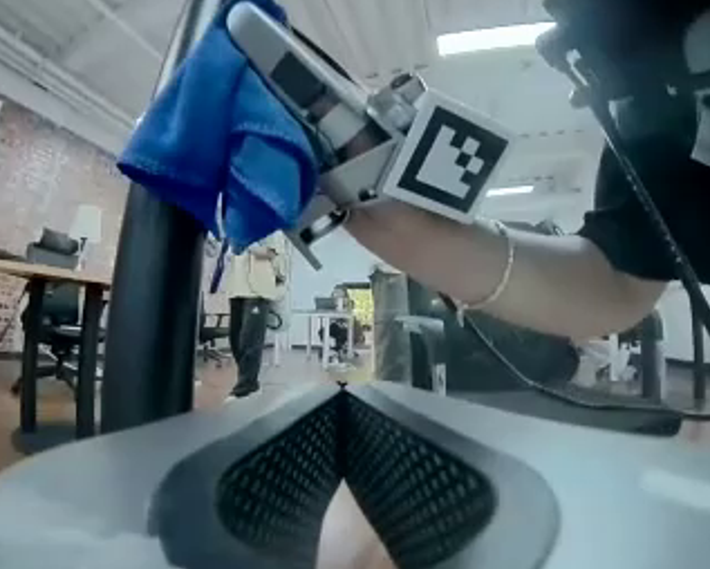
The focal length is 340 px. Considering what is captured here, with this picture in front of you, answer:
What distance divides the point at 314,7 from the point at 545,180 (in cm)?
430.9

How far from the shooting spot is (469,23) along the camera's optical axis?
220.1cm

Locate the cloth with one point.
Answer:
[209,135]

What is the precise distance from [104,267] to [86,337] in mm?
2545

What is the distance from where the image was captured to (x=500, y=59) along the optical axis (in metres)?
2.552

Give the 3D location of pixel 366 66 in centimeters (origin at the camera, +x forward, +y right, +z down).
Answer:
(275.7, 13.4, -204.5)

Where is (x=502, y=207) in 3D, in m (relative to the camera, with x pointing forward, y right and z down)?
(4.972, 2.314, -1.133)

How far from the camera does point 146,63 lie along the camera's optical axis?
7.869 feet

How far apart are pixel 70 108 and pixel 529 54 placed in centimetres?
459.5

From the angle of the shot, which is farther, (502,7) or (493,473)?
(502,7)

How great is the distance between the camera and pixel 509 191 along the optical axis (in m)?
4.849

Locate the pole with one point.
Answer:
[166,256]

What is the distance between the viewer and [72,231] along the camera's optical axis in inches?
52.35

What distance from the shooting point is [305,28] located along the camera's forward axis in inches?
88.54

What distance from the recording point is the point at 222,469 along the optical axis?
7.0cm

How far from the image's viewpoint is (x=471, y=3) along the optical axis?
1.993 m

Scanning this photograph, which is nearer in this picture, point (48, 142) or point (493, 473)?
point (493, 473)

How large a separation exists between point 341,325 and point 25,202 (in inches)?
163.31
